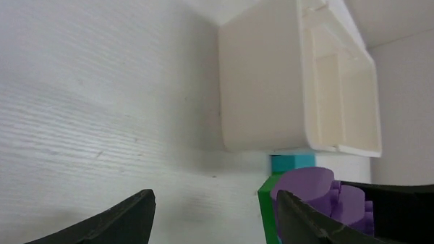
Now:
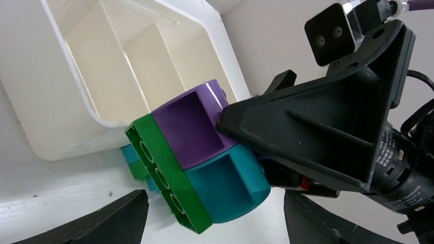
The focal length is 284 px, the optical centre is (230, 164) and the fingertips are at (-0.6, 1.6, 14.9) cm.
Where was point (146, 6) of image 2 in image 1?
[342, 39]
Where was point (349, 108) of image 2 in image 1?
out of view
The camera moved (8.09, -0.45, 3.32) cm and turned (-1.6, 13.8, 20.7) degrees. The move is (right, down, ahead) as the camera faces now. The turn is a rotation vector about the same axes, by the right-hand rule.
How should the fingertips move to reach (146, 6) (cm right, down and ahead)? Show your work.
Match in image 1: (342, 39)
Lens distortion: small
Corrected for the turn = (342, 39) rotated by (1.6, -13.8, -20.7) degrees = (221, 16)
Parallax in x = 221 − 146 = 75 px
Pixels from centre = 221 − 230 = -9 px
Depth = (focal length × move right − pixels from centre × move ahead) ÷ parallax = (284 × 8.09 − (-9) × 3.32) ÷ 75 = (2297.56 − (-29.88)) ÷ 75 = 2327.44 ÷ 75 = 31.0 cm
Right of the camera ≈ -9.3 cm
Down from the camera ≈ -17.5 cm
Offset = (right, down, depth) − fingertips = (-9.3, -17.5, 31.0) − (-0.6, 1.6, 14.9) = (-8.7, -19.1, 16.1) cm
If I closed now, would that point be between the fingertips? no
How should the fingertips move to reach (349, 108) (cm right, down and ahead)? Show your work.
Match in image 1: out of view, so can't triangulate
Estimated depth ≈ 15.9 cm
Right of the camera ≈ 6.8 cm
Down from the camera ≈ -3.2 cm
Offset = (right, down, depth) − fingertips = (6.8, -3.2, 15.9) − (-0.6, 1.6, 14.9) = (7.4, -4.8, 1.0) cm
If I closed now, would that point be between the fingertips? no
